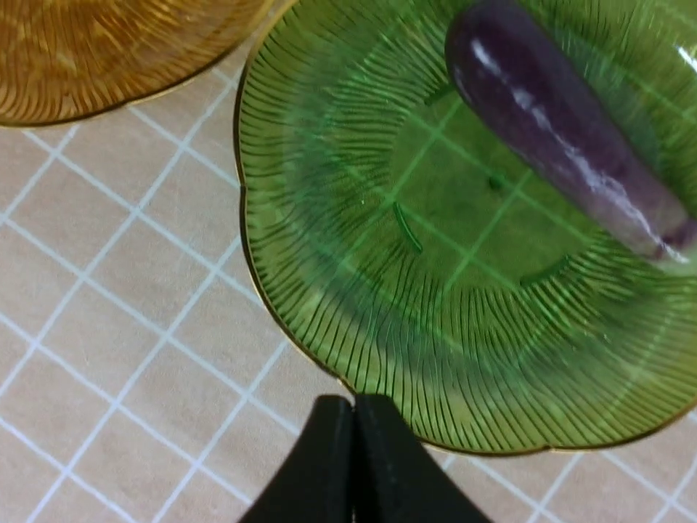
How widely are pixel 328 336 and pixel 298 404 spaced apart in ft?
0.140

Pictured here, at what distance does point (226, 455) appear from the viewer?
0.312 meters

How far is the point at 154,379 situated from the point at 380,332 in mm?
111

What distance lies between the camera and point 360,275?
320 mm

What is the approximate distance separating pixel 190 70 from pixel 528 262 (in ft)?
0.607

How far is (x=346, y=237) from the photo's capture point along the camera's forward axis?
0.321 metres

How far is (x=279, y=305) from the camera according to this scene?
28.6 centimetres

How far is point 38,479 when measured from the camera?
30.8 centimetres

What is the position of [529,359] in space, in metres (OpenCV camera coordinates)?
(0.087, 0.047, 0.318)

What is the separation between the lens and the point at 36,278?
314 millimetres

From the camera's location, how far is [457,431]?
288 millimetres

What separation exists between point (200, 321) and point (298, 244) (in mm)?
61

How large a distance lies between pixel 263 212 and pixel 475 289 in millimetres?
110

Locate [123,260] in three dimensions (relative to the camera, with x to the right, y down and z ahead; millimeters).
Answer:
(-109, -1, 317)

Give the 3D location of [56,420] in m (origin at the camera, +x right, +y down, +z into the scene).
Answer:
(-0.139, 0.076, 0.310)

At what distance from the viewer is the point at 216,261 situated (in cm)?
31.9

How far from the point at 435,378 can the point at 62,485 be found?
0.184 m

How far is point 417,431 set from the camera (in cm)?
28.1
